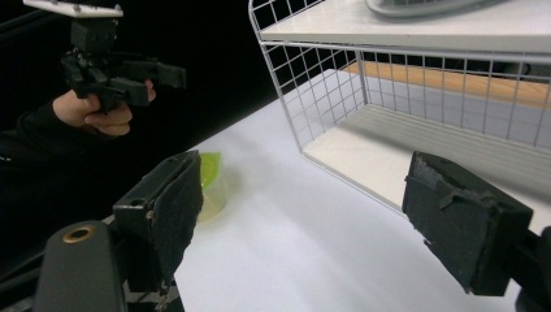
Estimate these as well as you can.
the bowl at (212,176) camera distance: 38.7 cm
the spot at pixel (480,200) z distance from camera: 6.4 cm
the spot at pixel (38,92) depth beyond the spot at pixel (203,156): 47.2 cm
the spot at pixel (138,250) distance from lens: 6.5 cm
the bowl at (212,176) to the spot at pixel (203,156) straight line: 6.0 cm
